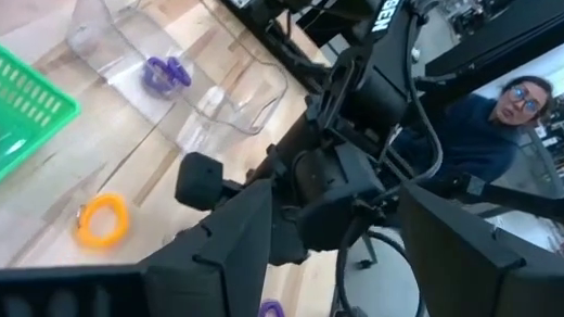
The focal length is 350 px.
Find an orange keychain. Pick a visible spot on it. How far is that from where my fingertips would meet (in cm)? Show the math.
Where the fingertips would meet: pixel (340, 197), depth ≈ 11.0 cm
Orange keychain: pixel (111, 201), depth ≈ 37.9 cm
Forward = object depth − fingertip depth = 37.9 − 11.0 = 26.9 cm
Right of the fingertips ≈ -22.3 cm
Down from the fingertips ≈ 5.2 cm
Total distance = √(forward² + right² + down²) = √(26.9² + (-22.3)² + 5.2²) = 35.3 cm
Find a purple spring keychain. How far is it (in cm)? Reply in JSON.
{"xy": [164, 83], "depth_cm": 45.0}
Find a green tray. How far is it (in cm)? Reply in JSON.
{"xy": [7, 92], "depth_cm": 33.5}
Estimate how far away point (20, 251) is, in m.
0.315
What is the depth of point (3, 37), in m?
0.375
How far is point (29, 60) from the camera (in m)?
0.385
